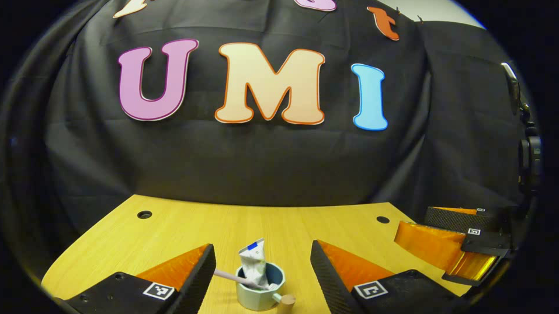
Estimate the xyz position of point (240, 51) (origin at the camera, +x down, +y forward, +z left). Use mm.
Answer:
(-374, 487, 111)

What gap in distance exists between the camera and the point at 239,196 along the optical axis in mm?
654

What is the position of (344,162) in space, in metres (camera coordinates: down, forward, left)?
(0.021, 0.657, -0.238)

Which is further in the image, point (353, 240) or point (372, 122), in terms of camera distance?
point (372, 122)

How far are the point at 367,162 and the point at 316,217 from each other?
0.309 m

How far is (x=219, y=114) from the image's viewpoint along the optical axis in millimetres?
537

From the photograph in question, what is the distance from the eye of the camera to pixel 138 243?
32.9cm

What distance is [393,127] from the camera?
640 mm

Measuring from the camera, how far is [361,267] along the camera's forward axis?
92 mm

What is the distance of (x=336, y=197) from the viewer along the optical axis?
706 mm

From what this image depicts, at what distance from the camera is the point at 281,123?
58.5cm

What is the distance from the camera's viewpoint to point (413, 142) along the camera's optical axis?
26.27 inches

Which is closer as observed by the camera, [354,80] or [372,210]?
[354,80]

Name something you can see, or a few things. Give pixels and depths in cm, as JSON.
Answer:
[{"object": "cup", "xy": [257, 295], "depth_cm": 20.0}, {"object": "desktop", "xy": [300, 233], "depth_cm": 50.7}]

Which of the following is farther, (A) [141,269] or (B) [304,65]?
(B) [304,65]

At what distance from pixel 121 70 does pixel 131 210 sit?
1.849 feet

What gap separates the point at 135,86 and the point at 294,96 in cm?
53.2

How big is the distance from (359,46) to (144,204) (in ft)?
3.423
